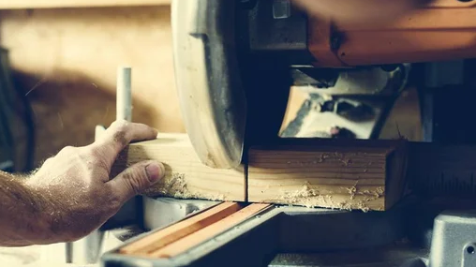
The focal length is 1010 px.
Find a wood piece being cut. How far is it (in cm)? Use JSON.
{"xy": [328, 173], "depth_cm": 80.4}
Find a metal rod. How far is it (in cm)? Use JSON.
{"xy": [124, 94], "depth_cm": 99.6}
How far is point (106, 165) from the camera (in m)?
0.863
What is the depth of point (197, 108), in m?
0.764
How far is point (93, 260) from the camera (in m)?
0.934
